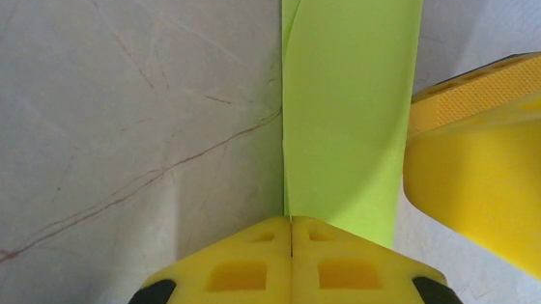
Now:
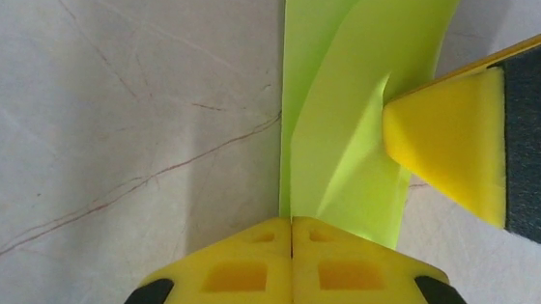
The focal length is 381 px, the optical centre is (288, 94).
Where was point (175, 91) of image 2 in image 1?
[190, 83]
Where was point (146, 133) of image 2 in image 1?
[163, 125]
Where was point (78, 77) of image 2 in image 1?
[99, 67]
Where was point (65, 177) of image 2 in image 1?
[85, 170]
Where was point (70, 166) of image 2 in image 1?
[89, 158]
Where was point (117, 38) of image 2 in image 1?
[137, 28]
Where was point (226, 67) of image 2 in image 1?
[236, 61]
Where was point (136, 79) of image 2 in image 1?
[154, 70]
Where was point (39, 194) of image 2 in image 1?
[59, 188]
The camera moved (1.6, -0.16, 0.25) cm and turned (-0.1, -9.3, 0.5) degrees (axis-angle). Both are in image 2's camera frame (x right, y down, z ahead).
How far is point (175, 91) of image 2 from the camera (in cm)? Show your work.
Same point in image 1: (190, 83)
Lens distortion: small
With the camera's turn undone = (190, 83) rotated by (0.1, 9.3, -0.5) degrees = (254, 83)
Shift in x = 254 - 175 = 79 px
Pixels from centre = 254 - 288 = -34 px
Depth = (focal length · move right - pixels from centre · move ahead) / shift = (381 · 1.6 - (-34) · 0.25) / 79 = (609.6 - (-8.5)) / 79 = 618.1 / 79 = 7.8 cm
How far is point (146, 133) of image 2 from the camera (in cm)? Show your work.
Same point in image 1: (163, 125)
Lens distortion: small
With the camera's turn undone = (163, 125) rotated by (0.1, 9.3, -0.5) degrees = (229, 124)
Shift in x = 229 - 146 = 83 px
Pixels from centre = 229 - 288 = -59 px
Depth = (focal length · move right - pixels from centre · move ahead) / shift = (381 · 1.6 - (-59) · 0.25) / 83 = (609.6 - (-14.75)) / 83 = 624.35 / 83 = 7.5 cm
